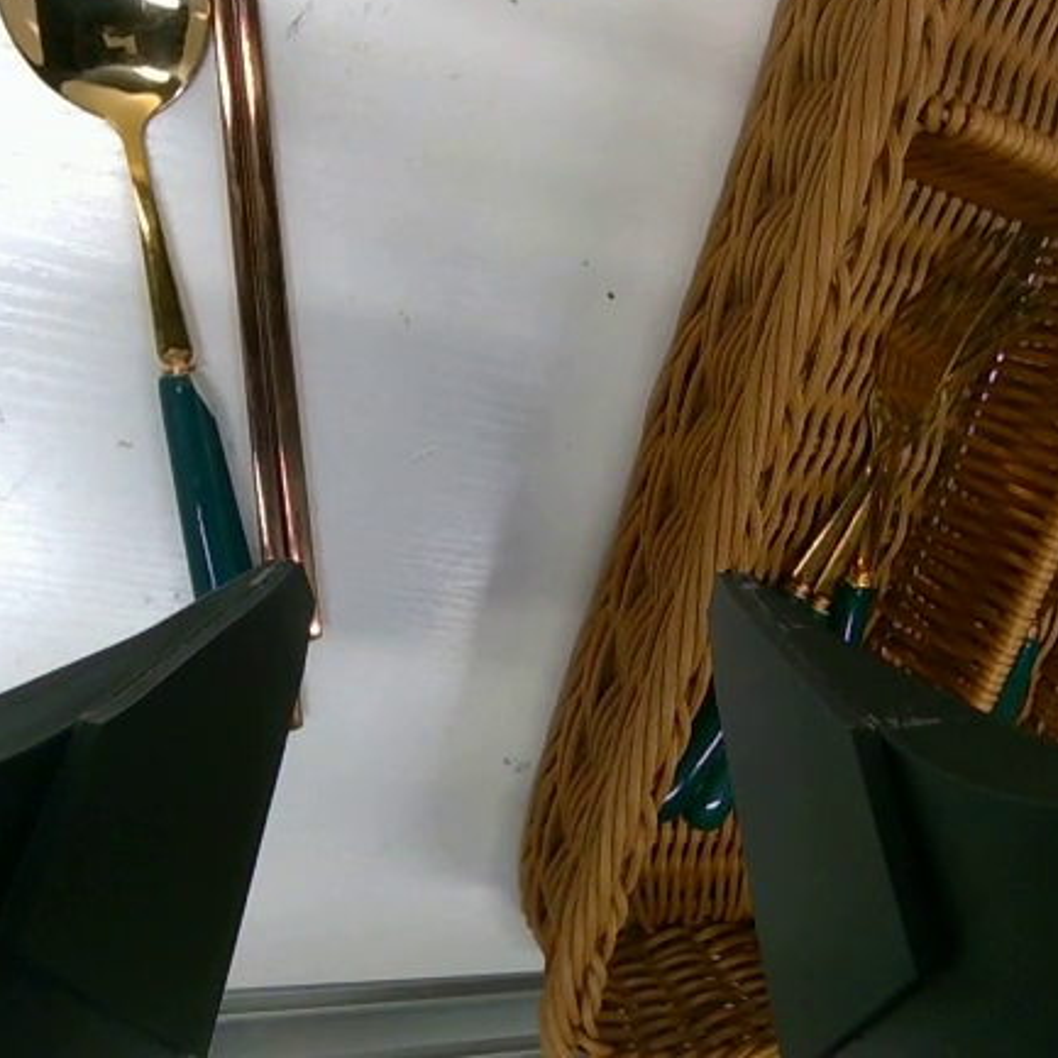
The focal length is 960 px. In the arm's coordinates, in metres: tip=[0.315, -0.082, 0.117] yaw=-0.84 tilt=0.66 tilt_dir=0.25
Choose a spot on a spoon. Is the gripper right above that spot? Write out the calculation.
Spoon: at (101, 8)
Spot straight below the gripper: (379, 424)
Error right in the picture ~ -0.052 m
Error up in the picture ~ 0.091 m
Picture right, in the arm's axes = (cos(yaw), sin(yaw)) = (cos(-0.84), sin(-0.84)) = (0.667, -0.745)
Picture up, in the arm's axes = (-sin(yaw), cos(yaw)) = (0.745, 0.667)
Move = error right * picture right + error up * picture up = -0.052 * (0.667, -0.745) + 0.091 * (0.745, 0.667) = (0.033, 0.099) m
New position = tip + move = (0.315, -0.082) + (0.033, 0.099) = (0.348, 0.017) m
Length of the move = sqrt(0.033**2 + 0.099**2) = 0.104 m
Lined up (within 0.02 m)? 0.104 >= 0.02, so no
